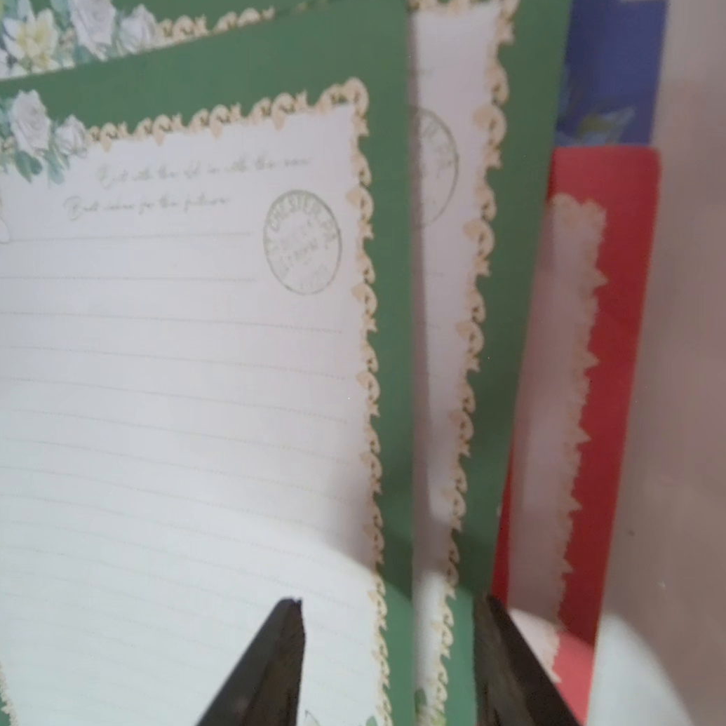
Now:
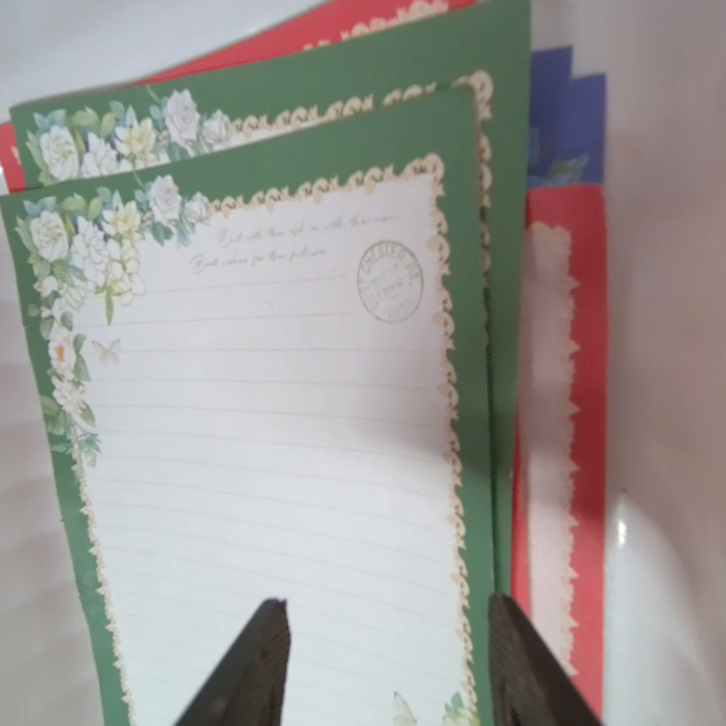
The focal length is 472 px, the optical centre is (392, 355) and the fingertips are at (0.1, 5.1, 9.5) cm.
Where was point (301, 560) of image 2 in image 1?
[204, 565]
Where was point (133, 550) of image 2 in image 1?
[8, 546]
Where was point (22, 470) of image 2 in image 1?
out of view
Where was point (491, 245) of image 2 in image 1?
[496, 220]
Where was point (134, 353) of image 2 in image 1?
out of view
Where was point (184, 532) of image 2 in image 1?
[67, 530]
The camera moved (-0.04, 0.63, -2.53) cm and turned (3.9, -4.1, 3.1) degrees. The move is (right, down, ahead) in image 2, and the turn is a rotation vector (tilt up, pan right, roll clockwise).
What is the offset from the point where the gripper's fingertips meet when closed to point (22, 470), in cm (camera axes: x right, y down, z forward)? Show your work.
Same point in image 1: out of view, so can't triangulate
Depth by eye ≈ 18.8 cm
Right of the camera ≈ -14.7 cm
Down from the camera ≈ 4.3 cm
From the fingertips = (right, down, depth) - fingertips = (-14.7, 4.3, 18.8) - (0.1, 5.1, 9.5) = (-14.8, -0.8, 9.3) cm
Is that point where the fingertips would close? no
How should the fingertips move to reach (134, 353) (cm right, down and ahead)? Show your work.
Same point in image 1: out of view, so can't triangulate
Depth by eye ≈ 16.6 cm
Right of the camera = (x - centre x) · depth / focal length = (134 - 392) · 16.6 / 472 = -9.1 cm
Down from the camera = (y - centre y) · depth / focal length = (353 - 355) · 16.6 / 472 = -0.1 cm
From the fingertips = (right, down, depth) - fingertips = (-9.1, -0.1, 16.6) - (0.1, 5.1, 9.5) = (-9.2, -5.2, 7.1) cm
Is that point where the fingertips would close? no
